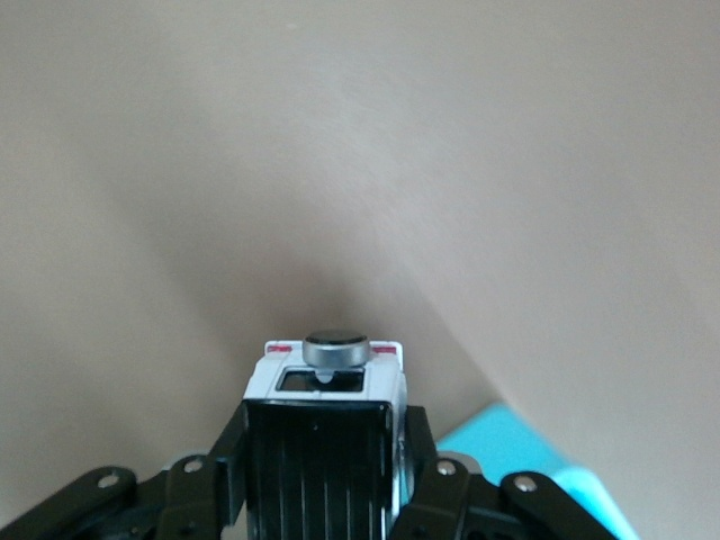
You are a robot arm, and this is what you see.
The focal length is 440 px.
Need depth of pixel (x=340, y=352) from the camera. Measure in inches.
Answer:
Looks like 5.6 in.
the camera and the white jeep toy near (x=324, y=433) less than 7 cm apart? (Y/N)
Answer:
N
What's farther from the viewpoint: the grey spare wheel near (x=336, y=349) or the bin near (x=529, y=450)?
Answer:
The bin sits farther back.
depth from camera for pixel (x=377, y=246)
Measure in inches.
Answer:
Estimated at 11.3 in.
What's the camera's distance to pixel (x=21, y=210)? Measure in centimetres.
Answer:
I'd estimate 27.4 cm.
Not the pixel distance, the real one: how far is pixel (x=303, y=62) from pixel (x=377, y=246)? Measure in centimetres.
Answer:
The distance is about 12.4 cm.
